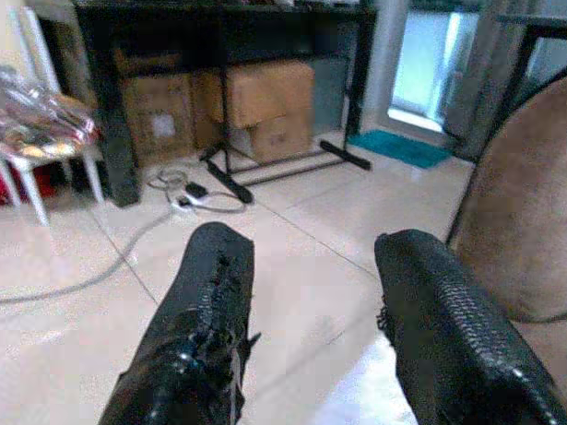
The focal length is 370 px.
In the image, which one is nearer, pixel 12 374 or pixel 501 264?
pixel 501 264

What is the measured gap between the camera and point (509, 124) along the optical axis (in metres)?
0.481

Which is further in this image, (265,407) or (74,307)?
(74,307)

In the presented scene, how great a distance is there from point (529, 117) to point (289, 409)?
0.675 metres

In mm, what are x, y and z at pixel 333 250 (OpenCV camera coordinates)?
(161, 122, 1210)

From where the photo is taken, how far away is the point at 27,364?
2.760ft

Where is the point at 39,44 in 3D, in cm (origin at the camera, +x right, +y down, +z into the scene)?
(-85.7, -58.9, 131.0)

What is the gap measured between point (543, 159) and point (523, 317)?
20.1 centimetres

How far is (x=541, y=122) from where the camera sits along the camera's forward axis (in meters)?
0.451

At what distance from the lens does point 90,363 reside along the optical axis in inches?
33.29

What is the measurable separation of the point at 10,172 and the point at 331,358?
1.249 metres

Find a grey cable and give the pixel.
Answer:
(113,269)

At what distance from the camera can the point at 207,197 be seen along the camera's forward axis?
1.462 m

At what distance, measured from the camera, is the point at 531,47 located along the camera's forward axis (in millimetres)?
805

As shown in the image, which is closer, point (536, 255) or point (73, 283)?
point (536, 255)

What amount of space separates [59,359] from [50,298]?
0.219m

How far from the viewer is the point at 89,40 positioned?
113.7cm

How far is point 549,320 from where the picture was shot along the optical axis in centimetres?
48.3
